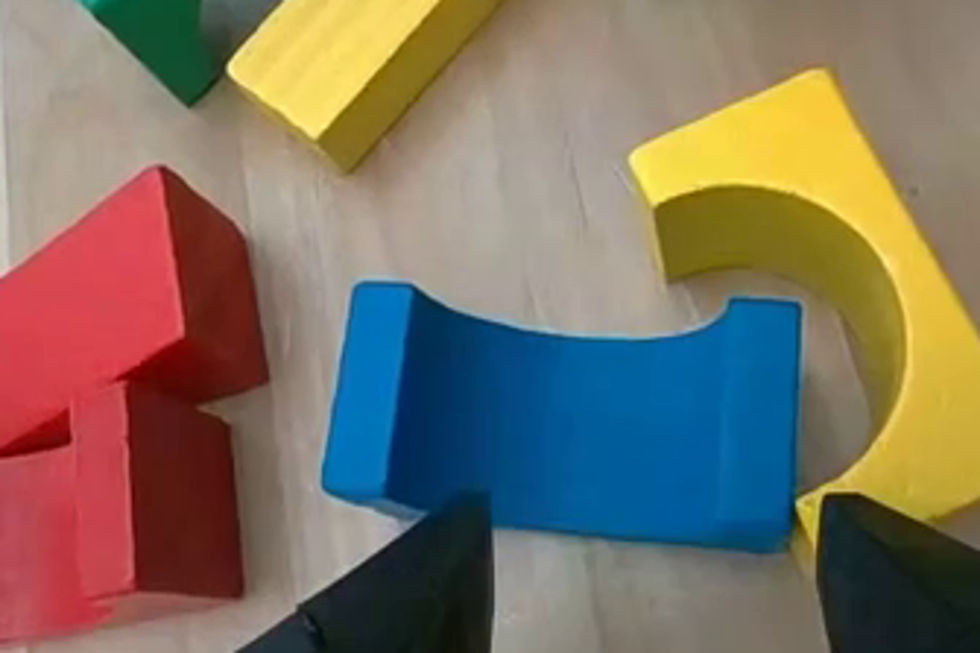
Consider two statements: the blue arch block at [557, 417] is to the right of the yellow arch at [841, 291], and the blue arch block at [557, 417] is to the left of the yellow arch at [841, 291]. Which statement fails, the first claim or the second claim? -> The first claim
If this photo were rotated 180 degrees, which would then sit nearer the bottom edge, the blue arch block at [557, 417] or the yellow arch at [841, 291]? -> The yellow arch
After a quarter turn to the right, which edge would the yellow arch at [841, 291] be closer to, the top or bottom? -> Bottom
